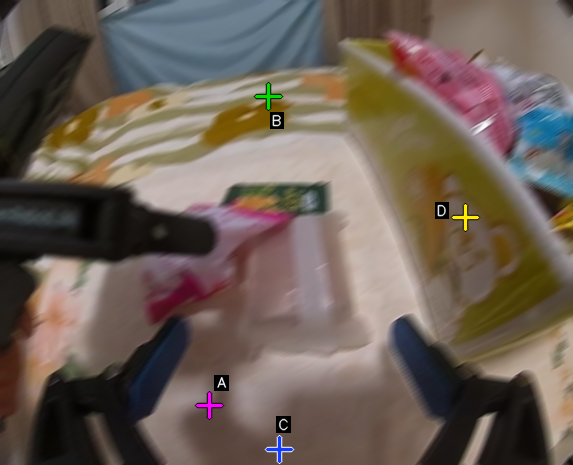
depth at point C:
108 millimetres.
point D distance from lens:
99 millimetres.
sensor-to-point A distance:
126 millimetres.
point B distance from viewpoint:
740 millimetres.
